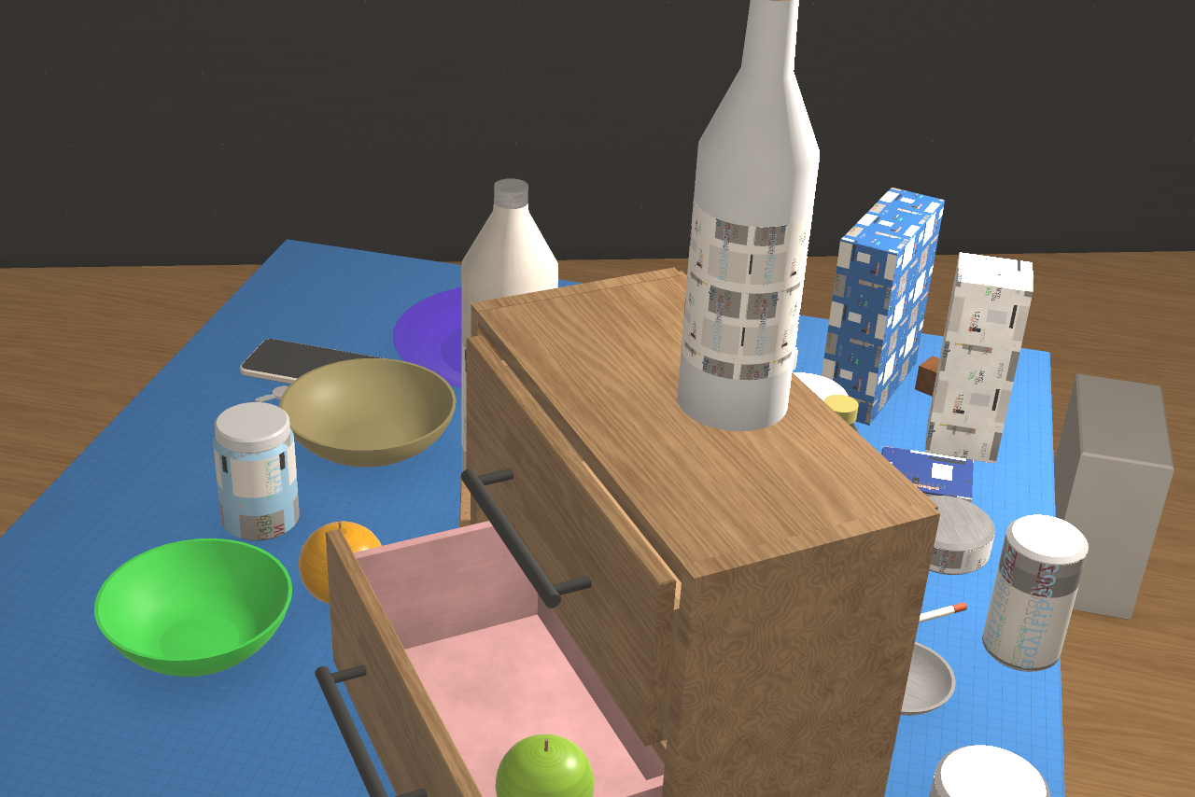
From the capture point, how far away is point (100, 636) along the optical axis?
1.288 meters

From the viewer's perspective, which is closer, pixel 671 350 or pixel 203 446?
pixel 671 350

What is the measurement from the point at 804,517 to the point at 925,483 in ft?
1.885

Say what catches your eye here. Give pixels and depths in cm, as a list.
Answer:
- jar (256,471): 136.1 cm
- box (881,298): 154.7 cm

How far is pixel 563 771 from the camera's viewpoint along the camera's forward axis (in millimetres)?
1073

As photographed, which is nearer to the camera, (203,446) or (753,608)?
(753,608)

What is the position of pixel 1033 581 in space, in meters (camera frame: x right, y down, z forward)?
(0.354, 0.149, 1.249)

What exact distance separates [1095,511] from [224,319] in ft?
5.348

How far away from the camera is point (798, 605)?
0.939 m

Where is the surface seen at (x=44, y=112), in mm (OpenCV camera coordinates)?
(-1289, -667, 3577)

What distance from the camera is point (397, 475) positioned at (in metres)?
1.507

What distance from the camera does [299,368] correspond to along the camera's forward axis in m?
1.656

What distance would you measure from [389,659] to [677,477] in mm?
252

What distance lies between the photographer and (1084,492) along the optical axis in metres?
2.680

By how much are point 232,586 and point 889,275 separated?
70.1cm

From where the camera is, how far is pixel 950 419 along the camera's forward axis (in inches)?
61.28

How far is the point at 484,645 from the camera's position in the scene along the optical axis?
1273 millimetres

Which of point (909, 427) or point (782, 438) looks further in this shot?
point (909, 427)
